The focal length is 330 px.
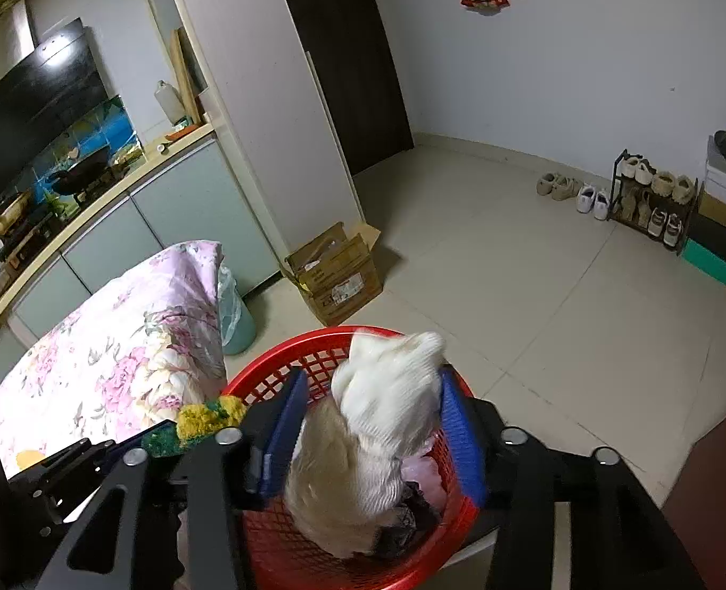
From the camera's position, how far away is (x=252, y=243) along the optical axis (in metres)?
1.312

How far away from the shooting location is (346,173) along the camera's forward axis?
3.635 feet

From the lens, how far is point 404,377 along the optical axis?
116mm

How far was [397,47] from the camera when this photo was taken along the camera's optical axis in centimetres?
171.3

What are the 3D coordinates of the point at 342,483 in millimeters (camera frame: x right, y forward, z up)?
(-9, 116, -76)

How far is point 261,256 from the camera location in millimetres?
1371

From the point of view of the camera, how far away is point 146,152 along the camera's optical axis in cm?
124.4

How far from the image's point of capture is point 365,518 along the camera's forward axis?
0.371ft

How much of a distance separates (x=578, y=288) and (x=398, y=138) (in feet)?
5.593

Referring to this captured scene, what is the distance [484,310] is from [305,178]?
743mm

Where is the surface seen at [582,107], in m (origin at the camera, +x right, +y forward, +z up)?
(1.043, 1.117, 0.901)

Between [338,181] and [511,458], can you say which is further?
[338,181]

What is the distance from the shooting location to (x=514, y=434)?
7.6 cm

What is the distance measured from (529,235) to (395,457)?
1.354 meters

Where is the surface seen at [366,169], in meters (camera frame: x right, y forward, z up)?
(0.020, 2.133, 0.857)

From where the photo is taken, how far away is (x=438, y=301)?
1140 millimetres

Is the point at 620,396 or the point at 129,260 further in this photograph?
the point at 129,260

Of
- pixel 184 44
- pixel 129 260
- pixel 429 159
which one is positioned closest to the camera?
pixel 184 44

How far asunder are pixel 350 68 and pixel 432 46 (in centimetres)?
53.4

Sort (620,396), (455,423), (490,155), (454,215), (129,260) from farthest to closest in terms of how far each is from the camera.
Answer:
(490,155) → (454,215) → (129,260) → (620,396) → (455,423)

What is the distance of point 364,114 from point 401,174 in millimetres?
506

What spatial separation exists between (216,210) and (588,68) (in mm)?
1739
